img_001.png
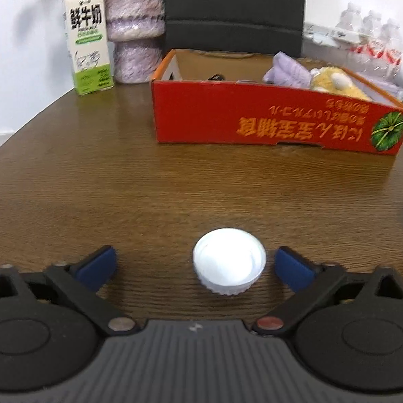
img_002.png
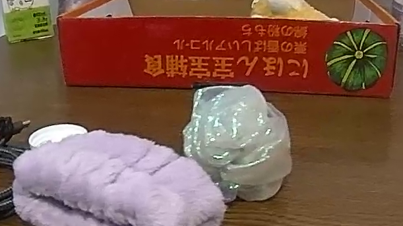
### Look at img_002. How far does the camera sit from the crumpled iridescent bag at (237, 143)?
0.257 meters

